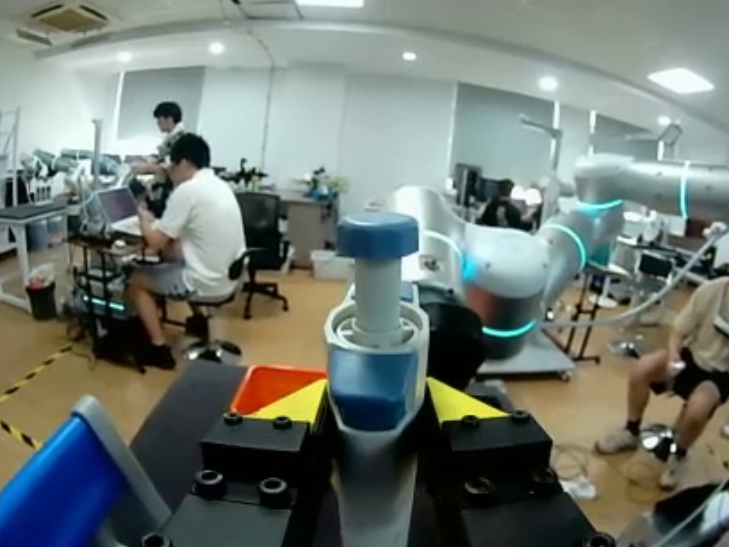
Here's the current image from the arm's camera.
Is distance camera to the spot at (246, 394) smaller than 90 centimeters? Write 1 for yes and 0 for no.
1
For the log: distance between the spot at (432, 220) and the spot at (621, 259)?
Best guess: 433 centimeters.
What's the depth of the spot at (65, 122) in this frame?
Close to 386 centimeters.
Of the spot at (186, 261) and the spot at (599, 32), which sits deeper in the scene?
My answer is the spot at (599, 32).
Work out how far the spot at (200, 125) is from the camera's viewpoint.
487 centimeters or so.
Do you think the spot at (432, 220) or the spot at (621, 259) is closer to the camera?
The spot at (432, 220) is closer to the camera.
